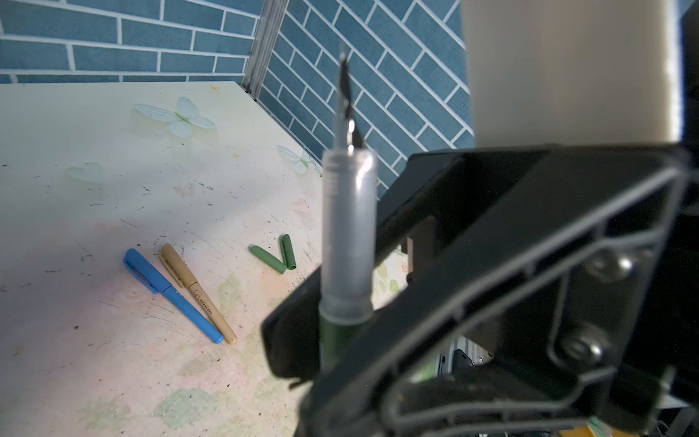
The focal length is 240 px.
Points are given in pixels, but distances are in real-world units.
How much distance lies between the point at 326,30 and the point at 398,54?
16.6 cm

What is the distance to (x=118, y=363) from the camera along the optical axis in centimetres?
22.2

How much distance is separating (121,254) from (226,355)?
15.6 centimetres

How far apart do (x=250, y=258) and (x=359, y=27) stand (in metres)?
0.471

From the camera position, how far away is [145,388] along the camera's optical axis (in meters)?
0.223

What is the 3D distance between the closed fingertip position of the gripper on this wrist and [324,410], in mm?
41

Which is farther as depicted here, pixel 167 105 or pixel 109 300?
pixel 167 105

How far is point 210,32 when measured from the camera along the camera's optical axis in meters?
0.461

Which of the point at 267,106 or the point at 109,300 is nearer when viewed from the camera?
the point at 109,300

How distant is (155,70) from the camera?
1.412 feet

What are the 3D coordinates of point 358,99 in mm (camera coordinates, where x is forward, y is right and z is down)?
(550, 38, -282)

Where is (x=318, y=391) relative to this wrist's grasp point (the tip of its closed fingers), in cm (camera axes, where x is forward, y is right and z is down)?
(-3.7, -0.6, -1.5)

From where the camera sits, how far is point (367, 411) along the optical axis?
6.0 cm

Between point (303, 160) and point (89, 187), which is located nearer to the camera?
point (89, 187)

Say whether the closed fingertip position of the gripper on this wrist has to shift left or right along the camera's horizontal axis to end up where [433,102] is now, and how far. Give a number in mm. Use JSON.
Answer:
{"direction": "right", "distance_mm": 185}

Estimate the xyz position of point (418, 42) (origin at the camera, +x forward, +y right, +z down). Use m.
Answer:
(0.459, 0.144, -0.337)

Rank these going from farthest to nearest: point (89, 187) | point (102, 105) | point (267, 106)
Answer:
point (267, 106) → point (102, 105) → point (89, 187)

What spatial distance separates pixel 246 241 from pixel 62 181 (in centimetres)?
20.5

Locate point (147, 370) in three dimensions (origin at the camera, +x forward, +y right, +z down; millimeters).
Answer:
(230, -182, 120)

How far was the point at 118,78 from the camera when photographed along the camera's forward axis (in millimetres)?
394

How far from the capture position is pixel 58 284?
229 mm

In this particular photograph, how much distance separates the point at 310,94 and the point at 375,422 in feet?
2.120

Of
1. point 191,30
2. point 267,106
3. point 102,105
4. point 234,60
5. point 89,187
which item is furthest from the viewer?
point 267,106

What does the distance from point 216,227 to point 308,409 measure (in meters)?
0.340

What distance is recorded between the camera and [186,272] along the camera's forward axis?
0.285 meters

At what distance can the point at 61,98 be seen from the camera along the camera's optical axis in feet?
1.075

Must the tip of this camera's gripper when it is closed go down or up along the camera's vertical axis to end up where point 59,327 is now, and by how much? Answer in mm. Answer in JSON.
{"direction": "down", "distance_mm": 25}
